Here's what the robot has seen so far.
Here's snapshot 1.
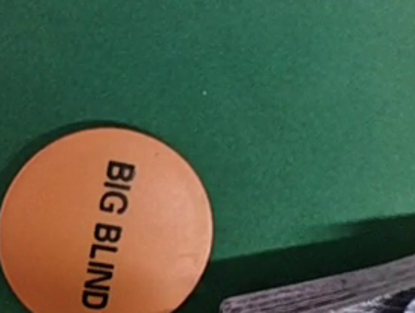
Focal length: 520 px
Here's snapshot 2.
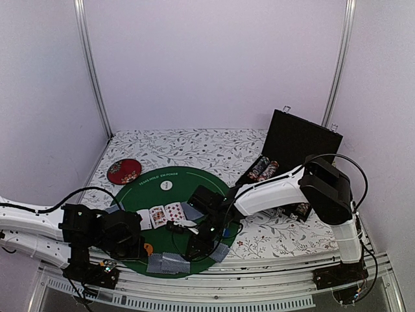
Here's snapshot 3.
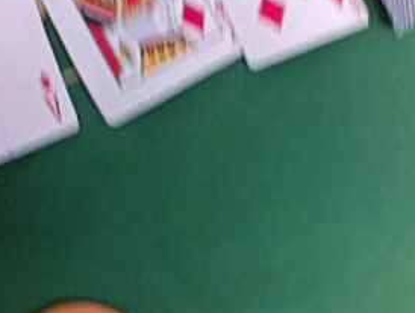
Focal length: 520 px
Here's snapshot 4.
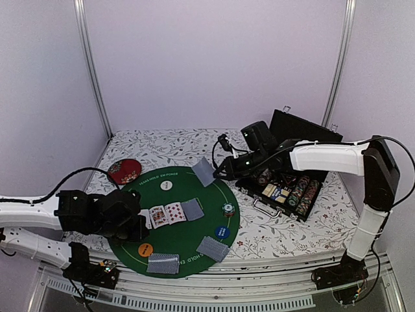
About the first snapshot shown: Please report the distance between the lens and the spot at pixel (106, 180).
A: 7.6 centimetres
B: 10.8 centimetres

B

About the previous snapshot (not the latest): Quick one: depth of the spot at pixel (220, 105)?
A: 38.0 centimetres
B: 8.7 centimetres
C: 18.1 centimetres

C

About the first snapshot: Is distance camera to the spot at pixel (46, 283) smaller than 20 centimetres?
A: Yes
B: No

A

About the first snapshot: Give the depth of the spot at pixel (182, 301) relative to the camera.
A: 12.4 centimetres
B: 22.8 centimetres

A

